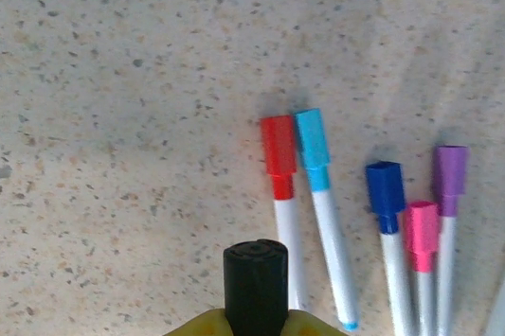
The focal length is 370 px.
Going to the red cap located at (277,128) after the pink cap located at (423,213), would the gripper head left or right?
Left
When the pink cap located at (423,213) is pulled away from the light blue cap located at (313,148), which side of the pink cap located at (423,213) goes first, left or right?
Right
